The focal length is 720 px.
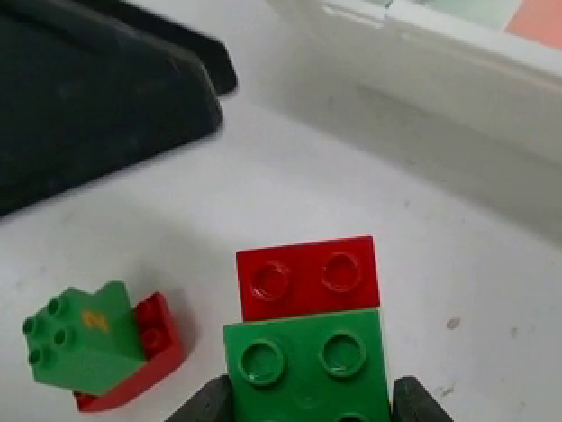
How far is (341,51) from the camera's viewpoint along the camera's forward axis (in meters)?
0.301

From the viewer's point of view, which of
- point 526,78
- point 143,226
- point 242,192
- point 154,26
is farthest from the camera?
point 143,226

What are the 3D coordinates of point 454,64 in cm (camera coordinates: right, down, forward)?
(5.6, -4.6, 23.0)

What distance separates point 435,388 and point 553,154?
0.100 metres

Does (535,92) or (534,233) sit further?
(534,233)

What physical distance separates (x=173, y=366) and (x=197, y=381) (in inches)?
0.58

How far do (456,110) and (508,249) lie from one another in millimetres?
60

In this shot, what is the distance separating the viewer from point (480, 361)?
0.858ft

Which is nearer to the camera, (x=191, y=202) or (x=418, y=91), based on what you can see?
(x=418, y=91)

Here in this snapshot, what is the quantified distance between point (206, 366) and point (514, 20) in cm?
20.1

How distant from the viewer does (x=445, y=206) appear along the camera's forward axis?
0.295 m

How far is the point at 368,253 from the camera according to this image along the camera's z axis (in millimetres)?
157

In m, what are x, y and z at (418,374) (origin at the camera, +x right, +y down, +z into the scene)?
(0.054, 0.064, 0.273)

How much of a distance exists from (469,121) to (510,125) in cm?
3.1

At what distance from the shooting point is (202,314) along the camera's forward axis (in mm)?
345

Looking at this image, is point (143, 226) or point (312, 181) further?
point (143, 226)

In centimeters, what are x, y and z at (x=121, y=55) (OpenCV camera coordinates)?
(-2.3, -2.3, 11.0)

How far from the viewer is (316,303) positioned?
15.5 cm

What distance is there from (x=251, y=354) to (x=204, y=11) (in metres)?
0.325

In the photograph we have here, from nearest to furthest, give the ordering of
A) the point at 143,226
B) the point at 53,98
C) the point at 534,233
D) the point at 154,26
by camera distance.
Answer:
the point at 53,98
the point at 154,26
the point at 534,233
the point at 143,226

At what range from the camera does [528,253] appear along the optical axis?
267 mm

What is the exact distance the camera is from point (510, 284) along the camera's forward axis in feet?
0.875

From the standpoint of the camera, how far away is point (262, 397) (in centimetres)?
13.6
